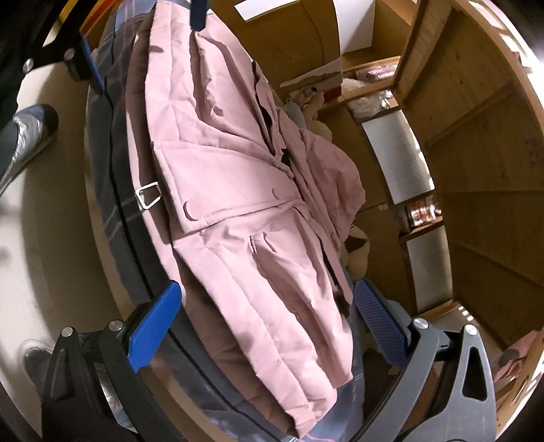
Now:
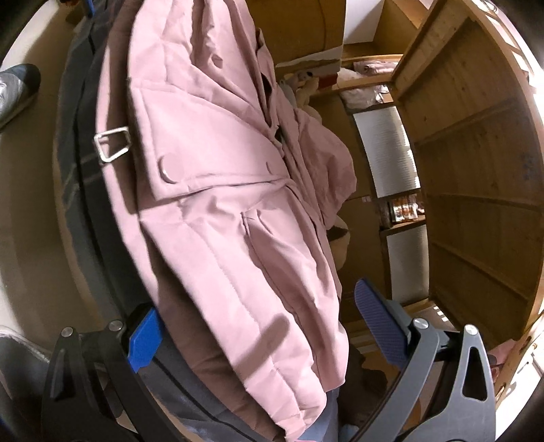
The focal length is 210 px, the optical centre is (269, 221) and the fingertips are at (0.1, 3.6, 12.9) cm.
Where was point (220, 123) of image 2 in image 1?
[228, 164]
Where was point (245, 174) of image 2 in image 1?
[252, 204]
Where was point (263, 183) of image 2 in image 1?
[269, 209]
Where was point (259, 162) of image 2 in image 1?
[265, 190]
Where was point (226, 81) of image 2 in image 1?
[229, 126]
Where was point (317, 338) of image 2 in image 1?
[319, 336]
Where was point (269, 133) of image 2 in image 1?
[274, 161]
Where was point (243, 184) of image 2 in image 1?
[251, 213]
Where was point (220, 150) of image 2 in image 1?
[230, 188]
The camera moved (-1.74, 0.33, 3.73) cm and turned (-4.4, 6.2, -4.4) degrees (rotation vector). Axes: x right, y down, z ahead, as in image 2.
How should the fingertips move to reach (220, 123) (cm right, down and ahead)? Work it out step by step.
Same point in image 1: (228, 164)
Lens distortion: too large to triangulate
Estimated depth: about 14.4 cm
Right of the camera: about -3.7 cm
Down from the camera: about -7.4 cm
From the fingertips = (right, down, depth) - fingertips = (-3.7, -7.4, 14.4) - (0.1, 3.6, 12.9) = (-3.8, -11.0, 1.5) cm
Between the fingers? no
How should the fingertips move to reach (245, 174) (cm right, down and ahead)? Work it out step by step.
Same point in image 1: (252, 204)
Lens distortion: small
Without the rotation = (252, 204) rotated by (4.4, -6.2, 4.4) degrees = (231, 185)
Parallax in x = 231 - 245 = -14 px
Pixels from centre = 231 - 269 = -38 px
Depth = (focal length * move right - pixels from centre * move ahead) / parallax = (210 * (-1.74) - (-38) * 3.73) / (-14) = (-365.4 - (-141.74)) / (-14) = -223.66 / (-14) = 16.0 cm
Right of the camera = (x - centre x) * depth / focal length = (245 - 269) * 16.0 / 210 = -1.8 cm
Down from the camera = (y - centre y) * depth / focal length = (174 - 221) * 16.0 / 210 = -3.6 cm
From the fingertips = (right, down, depth) - fingertips = (-1.8, -3.6, 16.0) - (0.1, 3.6, 12.9) = (-1.9, -7.2, 3.1) cm
Between the fingers? no
